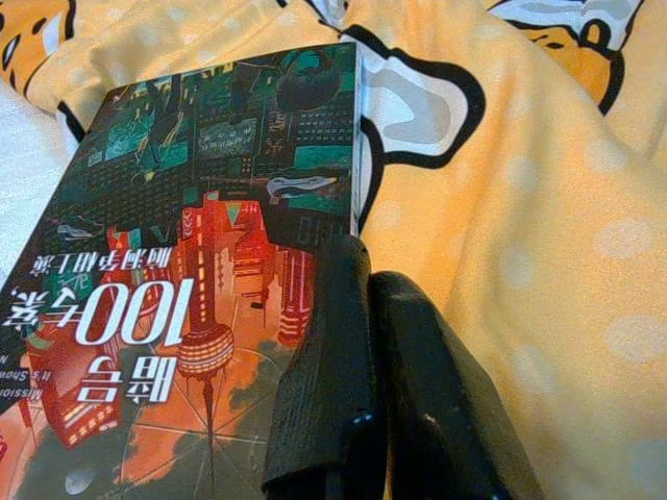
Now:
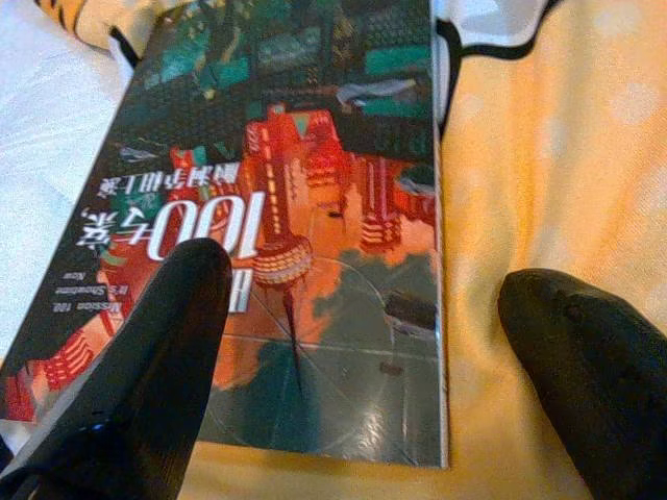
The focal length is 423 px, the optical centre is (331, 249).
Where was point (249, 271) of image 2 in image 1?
[174, 359]
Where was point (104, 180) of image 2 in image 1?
[38, 258]
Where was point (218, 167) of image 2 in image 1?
[152, 250]
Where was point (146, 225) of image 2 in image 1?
[76, 307]
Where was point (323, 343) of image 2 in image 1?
[237, 435]
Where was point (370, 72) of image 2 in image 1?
[298, 167]
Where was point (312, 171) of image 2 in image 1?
[239, 260]
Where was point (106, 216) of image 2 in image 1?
[36, 295]
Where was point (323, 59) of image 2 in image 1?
[257, 151]
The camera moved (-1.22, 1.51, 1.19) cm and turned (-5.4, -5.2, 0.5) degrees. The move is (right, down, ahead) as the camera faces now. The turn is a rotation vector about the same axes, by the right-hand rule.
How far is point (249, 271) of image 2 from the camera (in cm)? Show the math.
In image 1: (174, 359)
Lens distortion: small
Without the rotation = (174, 359) rotated by (5.4, 5.2, -0.5) degrees = (220, 316)
Shift in y = 316 − 271 = 45 px
Pixels from centre = 316 − 249 = 67 px
Depth = (focal length × move down − pixels from centre × move ahead) / shift = (423 × 1.51 − 67 × 1.19) / 45 = (638.73 − 79.73) / 45 = 559 / 45 = 12.4 cm
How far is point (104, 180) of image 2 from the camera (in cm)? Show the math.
In image 1: (38, 258)
Lens distortion: small
Without the rotation = (38, 258) rotated by (5.4, 5.2, -0.5) degrees = (91, 221)
Shift in y = 221 − 180 = 41 px
Pixels from centre = 221 − 249 = -28 px
Depth = (focal length × move down − pixels from centre × move ahead) / shift = (423 × 1.51 − (-28) × 1.19) / 41 = (638.73 − (-33.32)) / 41 = 672.05 / 41 = 16.4 cm
